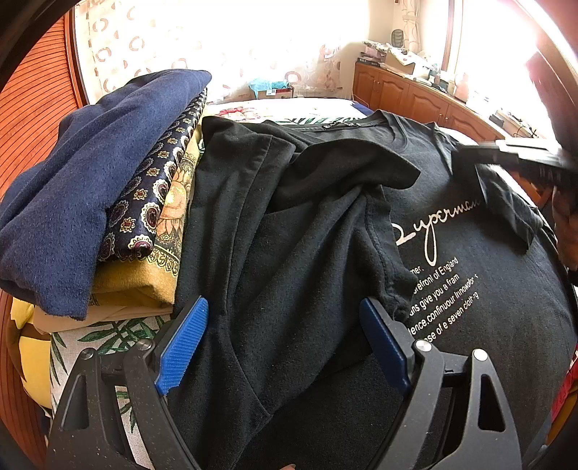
Q: How long would a straight line from the surface at 329,93 to the surface at 131,388 be, in centimeters?
A: 219.5 centimeters
Q: Is the surface at 131,388 in front of the surface at 329,93, as seen from the camera? Write 1 for yes and 0 for no.
A: 1
Q: How far does the surface at 187,330 lie from the point of view of this shot, in centimeters?
A: 8.4 centimeters
Q: Compute the depth of the surface at 243,260 in camera coordinates. I need it in centimeters.
A: 12.4 centimeters
Q: How far from the camera would you say the surface at 166,360 is, in centimeters?
A: 6.4 centimeters
